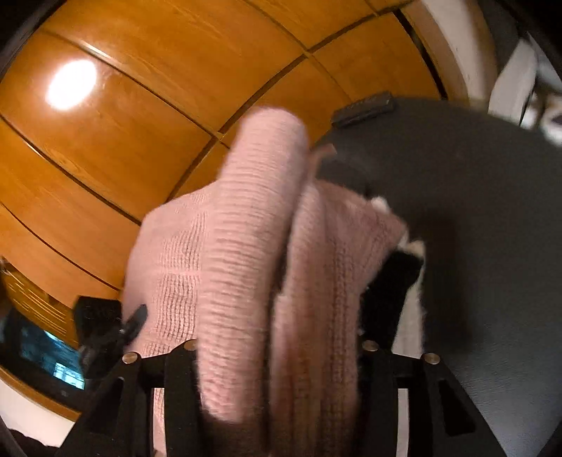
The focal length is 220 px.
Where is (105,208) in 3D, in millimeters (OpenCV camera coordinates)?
(-603, -135, 559)

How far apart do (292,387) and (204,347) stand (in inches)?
1.56

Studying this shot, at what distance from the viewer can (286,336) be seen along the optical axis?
0.267ft

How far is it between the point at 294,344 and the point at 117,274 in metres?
0.95

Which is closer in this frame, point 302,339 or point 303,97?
point 302,339

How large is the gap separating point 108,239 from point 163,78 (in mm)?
590

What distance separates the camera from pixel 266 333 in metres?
0.08

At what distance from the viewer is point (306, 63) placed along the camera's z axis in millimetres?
459

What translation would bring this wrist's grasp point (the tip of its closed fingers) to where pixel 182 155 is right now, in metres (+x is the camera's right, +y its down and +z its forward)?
(-0.283, -0.304, 0.415)

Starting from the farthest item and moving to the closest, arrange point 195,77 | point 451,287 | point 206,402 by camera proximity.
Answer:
point 195,77 > point 451,287 > point 206,402

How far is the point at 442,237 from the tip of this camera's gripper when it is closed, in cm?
17.9

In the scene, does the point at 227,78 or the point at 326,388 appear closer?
the point at 326,388

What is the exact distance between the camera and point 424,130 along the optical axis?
248 millimetres

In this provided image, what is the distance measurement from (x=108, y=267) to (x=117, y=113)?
0.60m

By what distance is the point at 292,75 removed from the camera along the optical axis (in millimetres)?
475

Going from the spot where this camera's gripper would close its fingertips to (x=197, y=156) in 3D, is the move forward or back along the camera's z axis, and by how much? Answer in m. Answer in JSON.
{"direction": "forward", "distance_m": 0.429}

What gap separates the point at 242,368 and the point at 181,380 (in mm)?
25

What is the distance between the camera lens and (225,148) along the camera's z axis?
0.56 meters

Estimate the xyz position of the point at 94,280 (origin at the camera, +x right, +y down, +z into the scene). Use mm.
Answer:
(-833, 147, 701)

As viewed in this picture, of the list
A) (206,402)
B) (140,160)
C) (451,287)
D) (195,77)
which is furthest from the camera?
(140,160)

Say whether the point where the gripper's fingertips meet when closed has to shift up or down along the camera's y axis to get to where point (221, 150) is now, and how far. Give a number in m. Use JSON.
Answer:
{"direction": "up", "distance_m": 0.313}

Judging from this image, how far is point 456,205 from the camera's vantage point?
17.7 cm

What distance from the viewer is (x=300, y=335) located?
8.2 centimetres

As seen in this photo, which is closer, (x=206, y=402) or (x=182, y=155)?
(x=206, y=402)

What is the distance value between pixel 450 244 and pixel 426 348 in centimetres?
10.5

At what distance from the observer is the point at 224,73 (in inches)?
17.32

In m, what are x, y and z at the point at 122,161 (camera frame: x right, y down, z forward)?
(-0.486, -0.264, 0.498)
